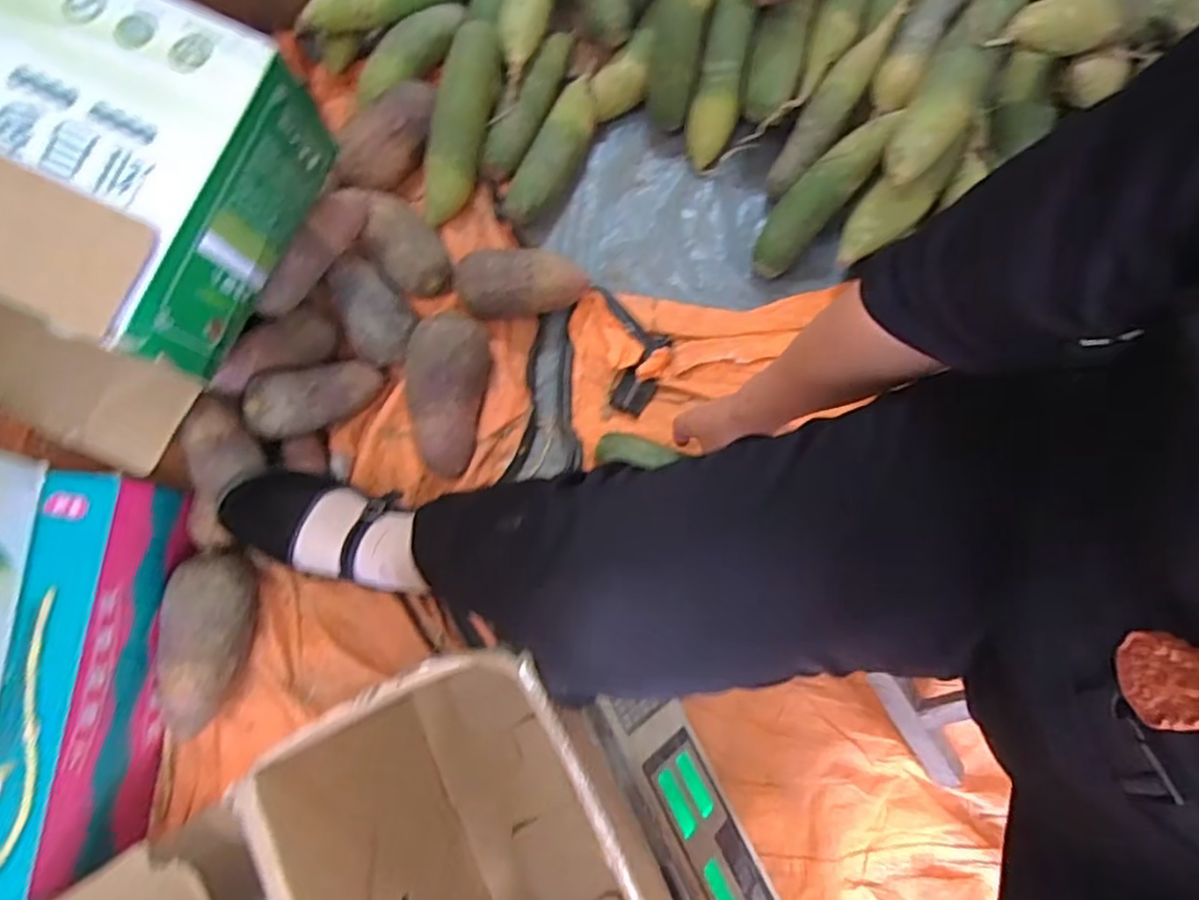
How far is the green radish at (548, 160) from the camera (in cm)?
76.8
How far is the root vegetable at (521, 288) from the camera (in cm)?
72.3
